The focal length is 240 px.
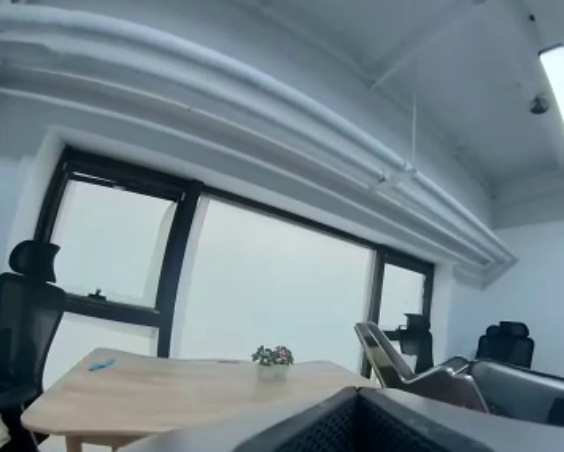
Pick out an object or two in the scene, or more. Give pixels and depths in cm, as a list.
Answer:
- table (158, 392): 72.1 cm
- blade (382, 352): 15.7 cm

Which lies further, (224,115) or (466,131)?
(466,131)

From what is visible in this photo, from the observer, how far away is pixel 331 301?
76.58 inches

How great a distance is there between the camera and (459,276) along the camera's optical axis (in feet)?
7.394

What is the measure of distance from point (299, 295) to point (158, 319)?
102.3 centimetres

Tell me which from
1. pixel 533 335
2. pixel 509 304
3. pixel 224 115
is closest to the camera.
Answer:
pixel 224 115

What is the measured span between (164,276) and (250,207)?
0.743m

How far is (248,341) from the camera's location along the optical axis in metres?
1.652

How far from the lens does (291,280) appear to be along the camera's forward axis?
1863 millimetres

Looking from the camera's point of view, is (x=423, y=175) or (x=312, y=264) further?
(x=312, y=264)

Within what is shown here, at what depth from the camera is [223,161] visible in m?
1.493

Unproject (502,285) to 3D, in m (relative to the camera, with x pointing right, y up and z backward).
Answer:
(2.851, -0.680, -2.203)

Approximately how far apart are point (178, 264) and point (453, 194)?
270.8 cm

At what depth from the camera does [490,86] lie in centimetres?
163.1

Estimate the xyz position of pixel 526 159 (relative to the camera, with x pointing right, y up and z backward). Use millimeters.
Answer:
(3012, 1052, -2089)

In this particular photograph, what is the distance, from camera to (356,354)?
6.297ft

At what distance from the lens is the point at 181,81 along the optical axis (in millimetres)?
1114

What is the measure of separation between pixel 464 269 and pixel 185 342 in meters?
3.027
